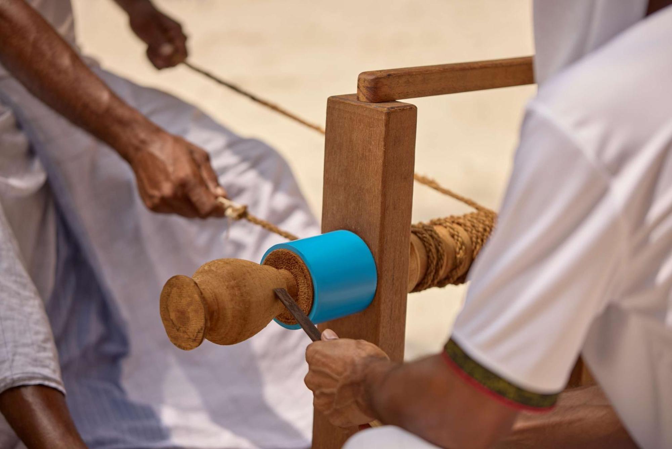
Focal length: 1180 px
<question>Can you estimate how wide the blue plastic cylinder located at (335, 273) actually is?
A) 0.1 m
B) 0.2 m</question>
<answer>A</answer>
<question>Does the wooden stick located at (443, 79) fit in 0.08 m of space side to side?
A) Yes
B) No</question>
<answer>A</answer>
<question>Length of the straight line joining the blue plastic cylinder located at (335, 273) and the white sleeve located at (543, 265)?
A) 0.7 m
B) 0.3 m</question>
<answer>B</answer>
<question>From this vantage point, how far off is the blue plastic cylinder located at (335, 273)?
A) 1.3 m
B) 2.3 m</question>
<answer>A</answer>
